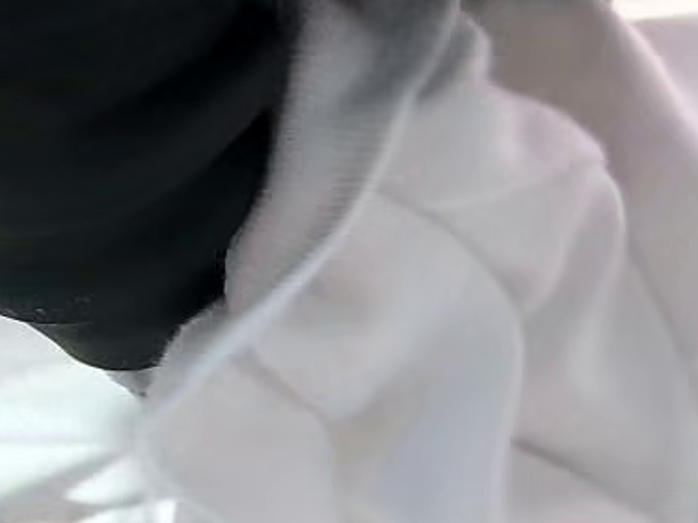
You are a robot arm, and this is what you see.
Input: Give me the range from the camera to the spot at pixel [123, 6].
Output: approx. 6.1 cm
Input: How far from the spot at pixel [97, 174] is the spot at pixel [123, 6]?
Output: approx. 1.8 cm
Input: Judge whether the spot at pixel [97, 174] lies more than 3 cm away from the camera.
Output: yep
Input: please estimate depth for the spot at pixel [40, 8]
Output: approx. 5.7 cm
